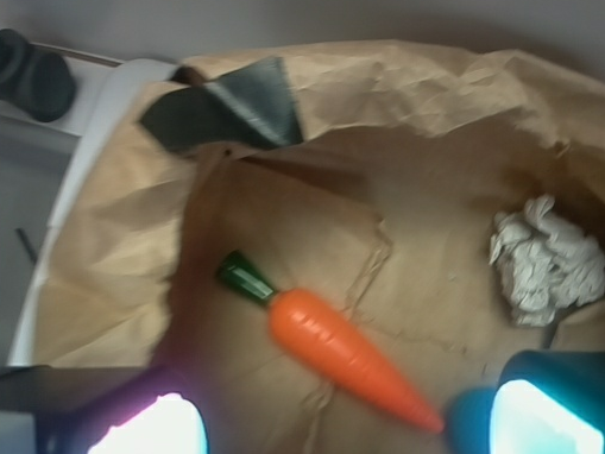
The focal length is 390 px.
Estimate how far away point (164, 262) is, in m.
0.104
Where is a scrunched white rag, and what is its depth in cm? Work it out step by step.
Location: (548, 262)
Endpoints: (523, 207), (568, 308)
Apparent size = √((568 - 523)² + (308 - 207)²) = 111 px
True size ≈ 4.8 cm
Depth = focal length × true size / apparent size = 390 × 4.8 / 111 = 16.9 cm
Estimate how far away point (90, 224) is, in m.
0.099
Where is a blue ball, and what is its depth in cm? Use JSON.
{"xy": [468, 428], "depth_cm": 18.2}
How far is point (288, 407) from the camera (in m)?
0.199
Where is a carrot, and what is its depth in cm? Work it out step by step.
Location: (344, 348)
Endpoints: (220, 265), (442, 424)
Apparent size = √((442 - 220)² + (424 - 265)²) = 273 px
True size ≈ 12.9 cm
Depth = focal length × true size / apparent size = 390 × 12.9 / 273 = 18.4 cm
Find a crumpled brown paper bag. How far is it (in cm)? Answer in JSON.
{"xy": [439, 95], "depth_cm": 10.4}
